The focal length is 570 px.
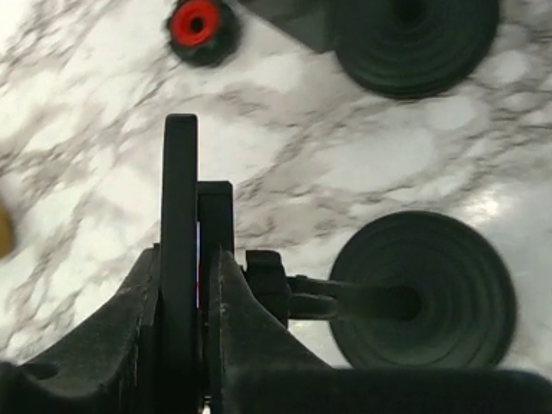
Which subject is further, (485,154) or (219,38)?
(219,38)

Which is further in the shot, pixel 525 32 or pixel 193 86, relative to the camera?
pixel 193 86

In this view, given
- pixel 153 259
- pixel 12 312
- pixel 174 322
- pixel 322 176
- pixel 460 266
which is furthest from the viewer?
pixel 12 312

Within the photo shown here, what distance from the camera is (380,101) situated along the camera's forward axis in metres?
0.394

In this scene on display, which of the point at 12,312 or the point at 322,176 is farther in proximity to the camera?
the point at 12,312

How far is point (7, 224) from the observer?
0.468m

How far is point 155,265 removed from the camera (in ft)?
0.414

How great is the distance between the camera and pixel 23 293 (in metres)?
0.472

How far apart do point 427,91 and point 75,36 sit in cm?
31.0

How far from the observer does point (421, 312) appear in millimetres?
355

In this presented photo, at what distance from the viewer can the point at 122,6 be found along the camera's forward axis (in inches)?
18.73

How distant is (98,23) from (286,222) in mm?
251

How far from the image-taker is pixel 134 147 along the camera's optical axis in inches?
17.87

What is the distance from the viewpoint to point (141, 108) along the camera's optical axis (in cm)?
45.6

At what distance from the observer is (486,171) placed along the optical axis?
0.368 metres

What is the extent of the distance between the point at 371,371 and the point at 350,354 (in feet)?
1.127

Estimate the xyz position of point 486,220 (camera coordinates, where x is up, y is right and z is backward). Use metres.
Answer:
(-0.008, 0.129, -0.365)

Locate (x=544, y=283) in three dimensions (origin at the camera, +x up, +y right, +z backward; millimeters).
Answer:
(-45, 157, -351)

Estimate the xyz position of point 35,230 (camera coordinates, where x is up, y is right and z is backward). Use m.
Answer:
(-0.021, -0.211, -0.476)

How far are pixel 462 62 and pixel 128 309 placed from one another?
1.064 feet

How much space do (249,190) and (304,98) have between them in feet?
0.255

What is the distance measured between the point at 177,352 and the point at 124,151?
38.1 cm

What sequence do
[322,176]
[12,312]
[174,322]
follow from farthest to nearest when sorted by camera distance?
1. [12,312]
2. [322,176]
3. [174,322]
